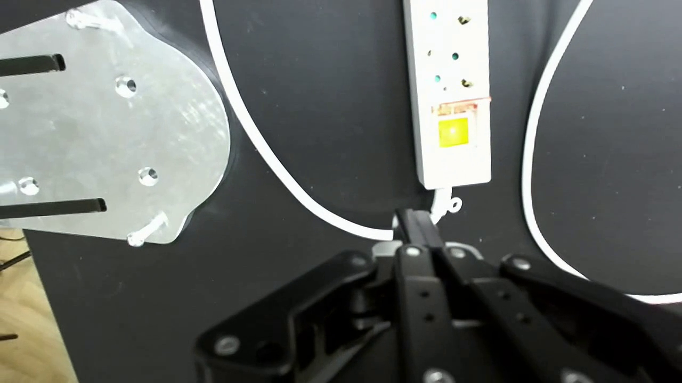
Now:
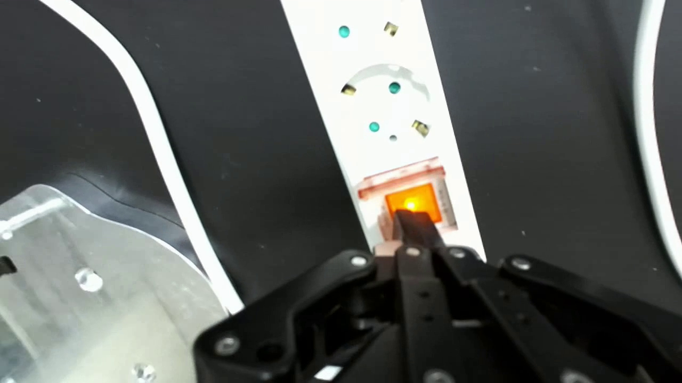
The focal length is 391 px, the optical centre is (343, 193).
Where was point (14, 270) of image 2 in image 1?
[62, 68]
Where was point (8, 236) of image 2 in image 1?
[83, 26]
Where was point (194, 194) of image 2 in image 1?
[221, 40]
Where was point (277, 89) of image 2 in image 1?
out of view
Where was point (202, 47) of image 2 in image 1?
out of view
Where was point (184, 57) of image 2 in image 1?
out of view
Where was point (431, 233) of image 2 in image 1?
on the gripper
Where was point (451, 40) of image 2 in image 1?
out of view
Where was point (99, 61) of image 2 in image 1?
out of view
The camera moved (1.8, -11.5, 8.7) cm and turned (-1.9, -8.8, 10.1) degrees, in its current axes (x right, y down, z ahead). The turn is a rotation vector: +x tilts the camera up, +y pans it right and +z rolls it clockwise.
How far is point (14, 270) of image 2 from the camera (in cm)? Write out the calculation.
Match in image 1: (62, 68)
Lens distortion: small
Corrected for the turn = (62, 68) rotated by (1.9, 8.8, -10.1) degrees = (126, 108)
Disparity in y = 108 - 270 = -162 px
Pixels from centre = 108 - 193 = -85 px
Depth = (focal length * move down - pixels from centre * move ahead) / disparity = (391 * (-11.5) - (-85) * 8.7) / (-162) = (-4496.5 - (-739.5)) / (-162) = -3757 / (-162) = 23.2 cm
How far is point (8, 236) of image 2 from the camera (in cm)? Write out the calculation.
Match in image 1: (83, 26)
Lens distortion: small
Corrected for the turn = (83, 26) rotated by (1.9, 8.8, -10.1) degrees = (136, 66)
Disparity in y = 66 - 236 = -170 px
Pixels from centre = 66 - 193 = -127 px
Depth = (focal length * move down - pixels from centre * move ahead) / disparity = (391 * (-11.5) - (-127) * 8.7) / (-170) = (-4496.5 - (-1104.9)) / (-170) = -3391.6 / (-170) = 20.0 cm
